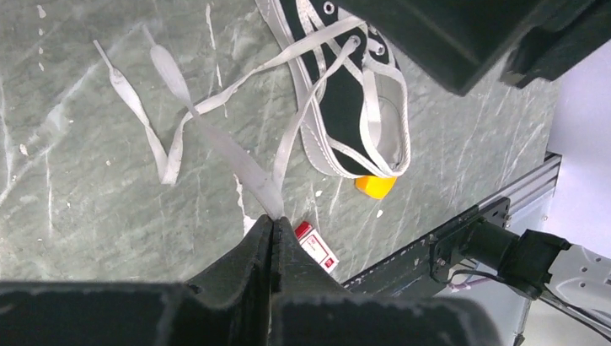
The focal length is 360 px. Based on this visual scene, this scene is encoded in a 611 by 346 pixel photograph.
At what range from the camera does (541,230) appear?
77.9 centimetres

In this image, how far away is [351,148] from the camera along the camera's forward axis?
0.288 m

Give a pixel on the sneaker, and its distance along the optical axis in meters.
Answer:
(346,99), 0.270 meters

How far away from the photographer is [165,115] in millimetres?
261

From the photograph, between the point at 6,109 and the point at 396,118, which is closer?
the point at 6,109

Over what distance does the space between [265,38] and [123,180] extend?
15.3 centimetres

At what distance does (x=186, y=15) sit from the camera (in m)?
0.249

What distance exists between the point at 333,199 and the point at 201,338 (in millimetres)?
351

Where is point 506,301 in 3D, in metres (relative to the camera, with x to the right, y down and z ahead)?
(0.444, 0.284, 0.814)

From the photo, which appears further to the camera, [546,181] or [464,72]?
[546,181]

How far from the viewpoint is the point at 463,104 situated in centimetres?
47.7

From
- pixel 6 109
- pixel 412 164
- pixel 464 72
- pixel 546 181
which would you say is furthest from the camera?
pixel 546 181

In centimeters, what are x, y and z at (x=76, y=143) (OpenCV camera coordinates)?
(-15.1, -2.0, 23.2)

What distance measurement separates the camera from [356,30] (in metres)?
0.256

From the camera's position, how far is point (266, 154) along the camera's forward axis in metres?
0.323

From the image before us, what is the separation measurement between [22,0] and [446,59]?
22.6cm

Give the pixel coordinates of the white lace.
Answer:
(220, 141)

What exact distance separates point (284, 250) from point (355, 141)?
0.632 feet

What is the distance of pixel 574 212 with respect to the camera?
0.738 m
